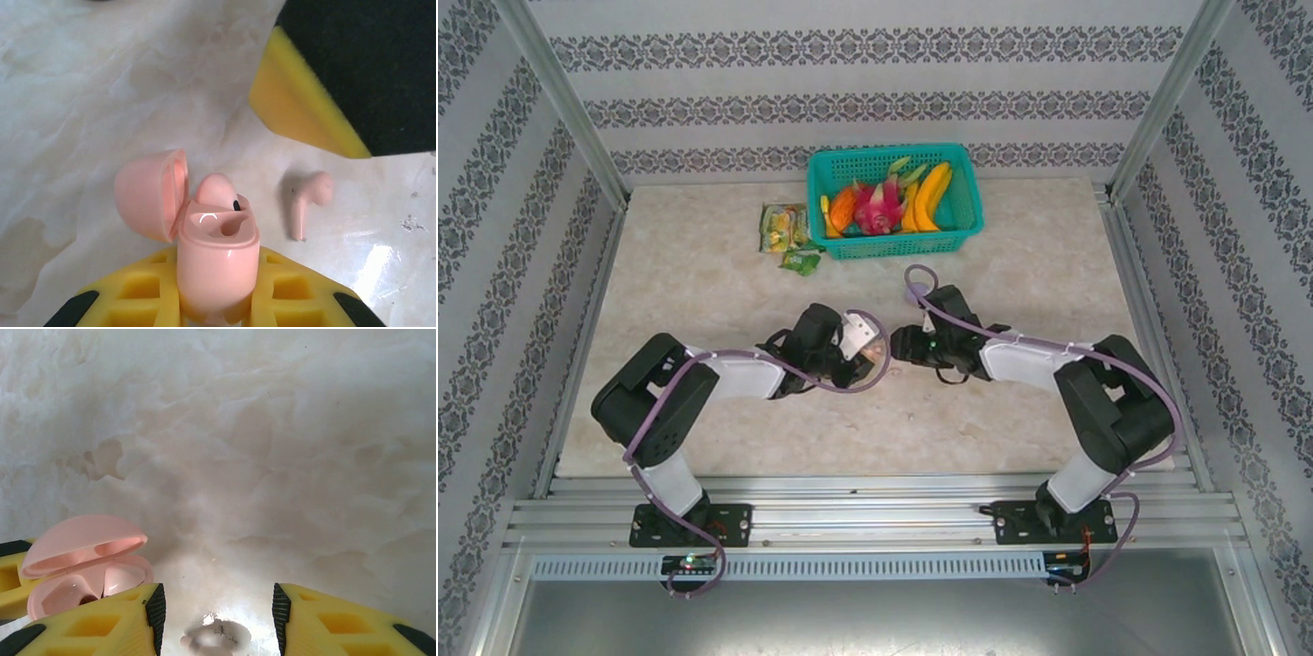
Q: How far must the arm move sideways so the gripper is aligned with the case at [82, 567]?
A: Left 5.7 cm
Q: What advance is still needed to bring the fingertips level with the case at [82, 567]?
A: 1.9 cm
